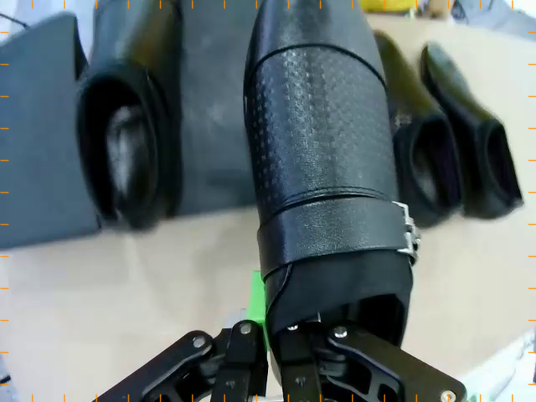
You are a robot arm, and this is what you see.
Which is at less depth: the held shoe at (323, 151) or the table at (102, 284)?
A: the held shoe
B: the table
A

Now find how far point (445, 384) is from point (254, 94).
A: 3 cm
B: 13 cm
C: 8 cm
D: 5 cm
B

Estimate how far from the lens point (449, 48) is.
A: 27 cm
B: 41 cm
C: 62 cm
B

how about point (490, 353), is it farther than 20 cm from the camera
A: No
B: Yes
B

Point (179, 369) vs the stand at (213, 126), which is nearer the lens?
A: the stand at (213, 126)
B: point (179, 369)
B

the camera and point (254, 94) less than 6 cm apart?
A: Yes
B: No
B

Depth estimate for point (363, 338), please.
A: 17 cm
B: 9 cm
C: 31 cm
B

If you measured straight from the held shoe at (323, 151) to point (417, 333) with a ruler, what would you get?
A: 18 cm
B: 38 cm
B

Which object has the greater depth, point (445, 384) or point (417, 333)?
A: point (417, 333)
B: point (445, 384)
A

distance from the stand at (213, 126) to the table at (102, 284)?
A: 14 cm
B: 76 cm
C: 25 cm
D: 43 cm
C

